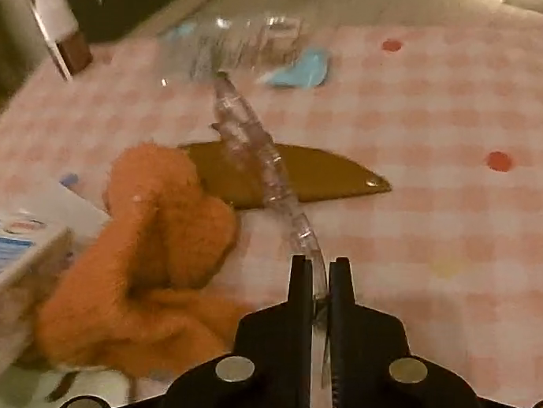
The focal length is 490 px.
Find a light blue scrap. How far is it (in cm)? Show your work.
Location: (302, 72)
Endpoints: (279, 88), (329, 57)
Size in the image = √((329 - 279)² + (88 - 57)²) = 59 px
Physical size ≈ 4.0 cm
Distance from the camera = focal length · physical size / size in the image = 490 · 4.0 / 59 = 33.2 cm
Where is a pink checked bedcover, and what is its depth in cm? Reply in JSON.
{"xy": [471, 132], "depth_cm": 27.2}
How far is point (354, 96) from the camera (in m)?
0.307
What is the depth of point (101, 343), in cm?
17.6
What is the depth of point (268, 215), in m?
0.248
